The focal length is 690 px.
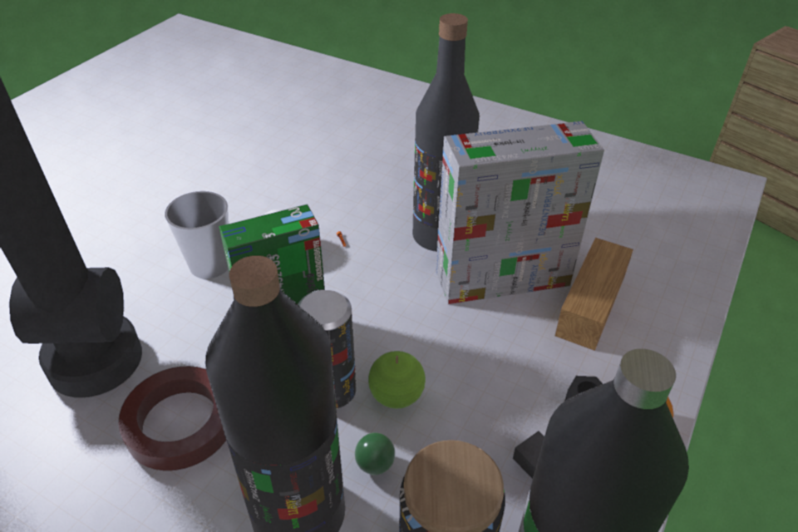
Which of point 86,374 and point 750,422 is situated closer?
point 86,374

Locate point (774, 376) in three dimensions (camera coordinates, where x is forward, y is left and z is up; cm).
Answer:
(162.6, -88.8, -26.0)

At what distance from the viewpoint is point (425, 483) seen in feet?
1.70

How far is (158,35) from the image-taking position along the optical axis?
4.531 feet

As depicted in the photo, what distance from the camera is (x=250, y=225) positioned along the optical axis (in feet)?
2.25

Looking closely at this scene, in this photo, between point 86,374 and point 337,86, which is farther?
point 337,86

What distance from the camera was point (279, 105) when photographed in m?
1.19

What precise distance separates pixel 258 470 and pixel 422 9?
2.95 m

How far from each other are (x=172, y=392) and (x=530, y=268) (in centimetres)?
43.4

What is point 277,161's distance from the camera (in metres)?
1.06

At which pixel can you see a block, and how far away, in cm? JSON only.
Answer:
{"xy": [593, 293], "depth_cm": 79.3}

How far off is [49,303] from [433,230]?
0.45m

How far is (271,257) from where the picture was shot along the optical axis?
692 millimetres

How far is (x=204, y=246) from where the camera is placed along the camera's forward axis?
2.716 ft

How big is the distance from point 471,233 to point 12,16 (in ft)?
10.17

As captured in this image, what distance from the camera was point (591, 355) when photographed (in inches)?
30.98

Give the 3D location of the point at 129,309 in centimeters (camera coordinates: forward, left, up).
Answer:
(83.3, 32.7, -5.3)

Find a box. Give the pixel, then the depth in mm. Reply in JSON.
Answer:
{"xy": [514, 209], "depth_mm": 759}

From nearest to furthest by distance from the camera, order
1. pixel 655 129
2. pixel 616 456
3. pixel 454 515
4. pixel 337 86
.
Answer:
pixel 616 456, pixel 454 515, pixel 337 86, pixel 655 129
